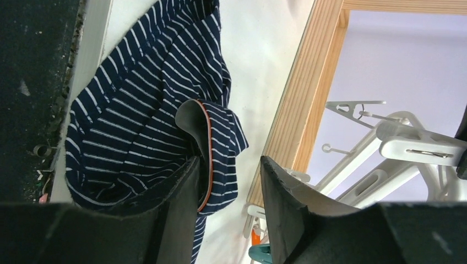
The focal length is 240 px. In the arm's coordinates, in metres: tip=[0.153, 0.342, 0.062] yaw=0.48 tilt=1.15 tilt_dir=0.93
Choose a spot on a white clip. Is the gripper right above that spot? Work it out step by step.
White clip: pixel (342, 107)
Spot straight below the gripper: (221, 157)
Gap right in the image ≈ 0.159 m
Gap up in the image ≈ -0.012 m (measured in the arm's xy plane; from this camera angle, the point appears above the landing spot)
Image right, in the arm's axes = (cos(yaw), sin(yaw)) = (cos(0.48), sin(0.48)) = (0.887, 0.462)
Image up, in the arm's axes = (-sin(yaw), cos(yaw)) = (-0.462, 0.887)
Move = gap right × image right + gap up × image up = 0.159 × (0.887, 0.462) + (-0.012) × (-0.462, 0.887) = (0.147, 0.063) m
Goal = tip + move = (0.153, 0.342) + (0.147, 0.063) = (0.300, 0.405) m
Distance to move = √(0.147² + 0.063²) = 0.160 m
Lined up (within 0.02 m)? 0.160 ≥ 0.02, so no
